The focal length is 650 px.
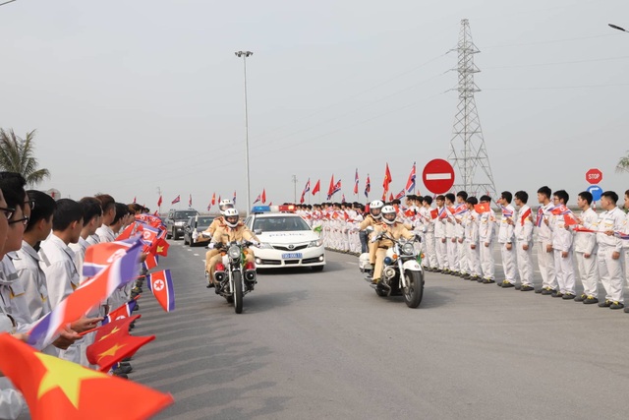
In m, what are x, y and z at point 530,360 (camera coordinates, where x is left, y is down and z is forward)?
(-2.38, 1.66, 7.17)

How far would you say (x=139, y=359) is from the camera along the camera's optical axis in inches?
312

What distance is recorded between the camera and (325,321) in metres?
9.97

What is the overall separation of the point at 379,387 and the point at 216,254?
262 inches

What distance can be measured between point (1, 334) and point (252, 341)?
6.76 m

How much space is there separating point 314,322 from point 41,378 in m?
8.09

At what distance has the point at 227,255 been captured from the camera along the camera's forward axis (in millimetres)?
11625

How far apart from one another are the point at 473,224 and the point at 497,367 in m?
9.25

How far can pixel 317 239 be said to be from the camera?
1823cm

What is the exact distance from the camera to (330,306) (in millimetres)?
11484

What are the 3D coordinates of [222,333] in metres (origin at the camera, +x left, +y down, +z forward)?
(1.31, 1.77, 9.30)

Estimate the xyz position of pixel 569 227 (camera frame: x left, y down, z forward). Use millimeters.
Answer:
(-4797, 333, 12234)

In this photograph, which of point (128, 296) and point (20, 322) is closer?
point (20, 322)

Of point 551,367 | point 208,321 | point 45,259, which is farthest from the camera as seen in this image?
point 208,321

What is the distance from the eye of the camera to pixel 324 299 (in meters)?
12.4

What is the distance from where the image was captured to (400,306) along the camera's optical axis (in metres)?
11.5

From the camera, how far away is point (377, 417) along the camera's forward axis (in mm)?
5242

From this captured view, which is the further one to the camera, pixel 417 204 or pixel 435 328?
pixel 417 204

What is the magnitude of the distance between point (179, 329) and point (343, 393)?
4517 mm

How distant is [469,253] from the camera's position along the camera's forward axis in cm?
1608

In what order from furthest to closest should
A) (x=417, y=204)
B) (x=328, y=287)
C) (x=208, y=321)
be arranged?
(x=417, y=204), (x=328, y=287), (x=208, y=321)

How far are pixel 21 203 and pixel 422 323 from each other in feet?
23.5

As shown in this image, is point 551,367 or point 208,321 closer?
point 551,367
